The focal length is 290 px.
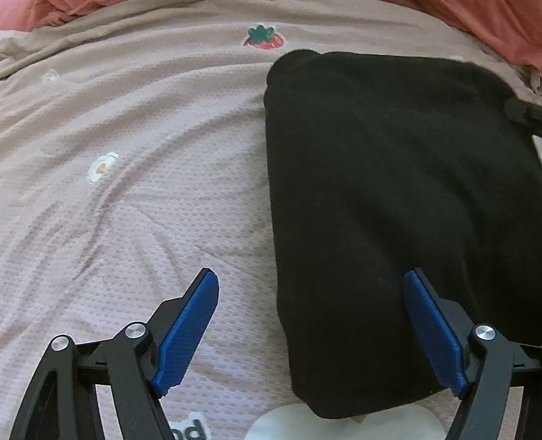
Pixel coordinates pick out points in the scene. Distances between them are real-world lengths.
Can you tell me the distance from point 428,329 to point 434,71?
0.191m

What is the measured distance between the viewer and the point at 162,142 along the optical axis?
21.5cm

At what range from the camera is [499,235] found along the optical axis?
12.1cm

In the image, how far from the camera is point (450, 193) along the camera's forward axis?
132 mm

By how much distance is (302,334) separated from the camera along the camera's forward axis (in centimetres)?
11.9

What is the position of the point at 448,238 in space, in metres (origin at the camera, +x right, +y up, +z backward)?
(0.084, -0.010, -0.119)

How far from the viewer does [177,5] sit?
32.3cm

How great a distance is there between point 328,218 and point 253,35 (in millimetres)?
290

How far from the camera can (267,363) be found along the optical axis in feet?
0.459

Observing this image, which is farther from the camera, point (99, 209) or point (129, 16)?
point (129, 16)

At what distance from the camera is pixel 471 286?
11.6cm

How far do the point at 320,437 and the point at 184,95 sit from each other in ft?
0.936

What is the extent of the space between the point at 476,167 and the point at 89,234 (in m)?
0.261

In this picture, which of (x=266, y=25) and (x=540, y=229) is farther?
(x=266, y=25)

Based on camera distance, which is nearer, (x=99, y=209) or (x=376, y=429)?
(x=376, y=429)

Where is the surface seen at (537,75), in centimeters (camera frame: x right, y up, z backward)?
(48.2, 26.1, -30.4)

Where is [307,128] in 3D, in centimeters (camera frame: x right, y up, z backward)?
(2.1, 5.4, -16.3)

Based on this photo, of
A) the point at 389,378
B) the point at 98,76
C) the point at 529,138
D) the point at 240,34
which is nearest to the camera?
the point at 389,378

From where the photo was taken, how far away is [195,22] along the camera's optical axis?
321mm

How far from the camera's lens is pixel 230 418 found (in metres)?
0.121

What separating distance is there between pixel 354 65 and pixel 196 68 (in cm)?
16.7

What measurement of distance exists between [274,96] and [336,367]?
17.7 centimetres

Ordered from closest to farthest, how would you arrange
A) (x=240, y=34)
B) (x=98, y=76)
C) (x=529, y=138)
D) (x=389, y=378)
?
(x=389, y=378) → (x=529, y=138) → (x=98, y=76) → (x=240, y=34)
